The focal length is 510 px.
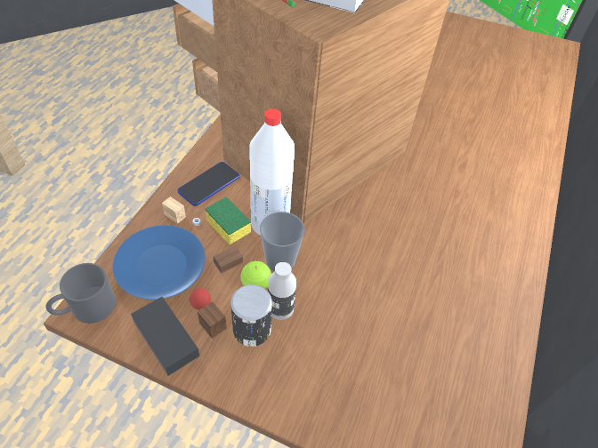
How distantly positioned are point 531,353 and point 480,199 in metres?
0.400

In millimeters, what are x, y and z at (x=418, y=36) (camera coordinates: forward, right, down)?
(1046, 239, -376)

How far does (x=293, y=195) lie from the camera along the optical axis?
114.0 centimetres

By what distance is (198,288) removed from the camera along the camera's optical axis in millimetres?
1014

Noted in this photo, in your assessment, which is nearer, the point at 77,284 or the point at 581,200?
the point at 77,284

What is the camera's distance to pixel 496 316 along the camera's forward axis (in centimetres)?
105.8

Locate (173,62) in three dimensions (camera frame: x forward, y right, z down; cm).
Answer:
(276.2, -67.9, -87.5)

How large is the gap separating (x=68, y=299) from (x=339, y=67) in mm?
643

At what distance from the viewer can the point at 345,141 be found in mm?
1091

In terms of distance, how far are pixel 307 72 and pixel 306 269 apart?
1.372 ft

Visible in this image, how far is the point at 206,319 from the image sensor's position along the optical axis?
959 millimetres

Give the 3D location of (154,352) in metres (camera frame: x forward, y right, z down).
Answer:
(0.936, -0.267, 0.237)

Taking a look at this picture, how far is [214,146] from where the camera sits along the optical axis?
133.3cm

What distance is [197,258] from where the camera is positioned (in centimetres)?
108.6

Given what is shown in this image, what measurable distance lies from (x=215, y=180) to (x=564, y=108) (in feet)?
3.372

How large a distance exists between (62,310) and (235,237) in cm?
37.7

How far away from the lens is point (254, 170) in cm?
100.9

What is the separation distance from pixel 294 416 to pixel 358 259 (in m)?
0.371

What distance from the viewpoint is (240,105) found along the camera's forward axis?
3.623 feet
